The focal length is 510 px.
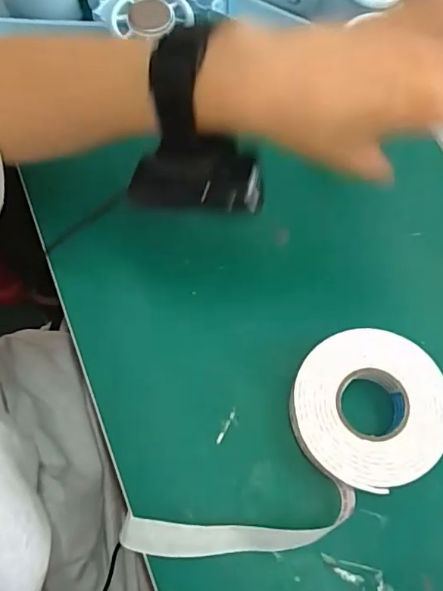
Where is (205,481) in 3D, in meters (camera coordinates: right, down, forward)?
(-0.010, 0.112, 0.298)

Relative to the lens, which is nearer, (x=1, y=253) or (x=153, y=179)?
(x=153, y=179)

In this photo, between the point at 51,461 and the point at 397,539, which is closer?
the point at 397,539

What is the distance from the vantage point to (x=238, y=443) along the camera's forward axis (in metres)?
0.308

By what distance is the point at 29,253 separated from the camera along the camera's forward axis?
3.314ft

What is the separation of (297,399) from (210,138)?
155 millimetres

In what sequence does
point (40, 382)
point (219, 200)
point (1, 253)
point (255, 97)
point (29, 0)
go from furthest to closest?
point (1, 253), point (40, 382), point (29, 0), point (219, 200), point (255, 97)

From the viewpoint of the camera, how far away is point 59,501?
384 mm

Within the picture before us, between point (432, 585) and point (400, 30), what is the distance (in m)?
0.292

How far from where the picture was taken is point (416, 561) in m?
0.285

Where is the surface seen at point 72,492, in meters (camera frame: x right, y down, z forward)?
(-0.119, 0.157, 0.394)

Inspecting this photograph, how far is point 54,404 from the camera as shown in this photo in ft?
1.501

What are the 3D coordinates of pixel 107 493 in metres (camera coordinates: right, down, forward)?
(-0.104, 0.180, 0.450)

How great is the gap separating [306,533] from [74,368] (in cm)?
30.6

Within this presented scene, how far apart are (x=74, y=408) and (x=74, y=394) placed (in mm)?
18

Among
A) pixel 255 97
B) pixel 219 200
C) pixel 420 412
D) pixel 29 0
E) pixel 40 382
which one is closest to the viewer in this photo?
pixel 255 97

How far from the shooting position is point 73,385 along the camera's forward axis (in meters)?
0.488

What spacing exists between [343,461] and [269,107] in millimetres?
194

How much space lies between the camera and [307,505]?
0.968 feet

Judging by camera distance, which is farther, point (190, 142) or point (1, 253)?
point (1, 253)

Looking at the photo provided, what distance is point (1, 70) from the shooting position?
305mm

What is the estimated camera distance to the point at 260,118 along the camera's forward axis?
240mm

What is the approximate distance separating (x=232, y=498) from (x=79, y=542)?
0.170 metres
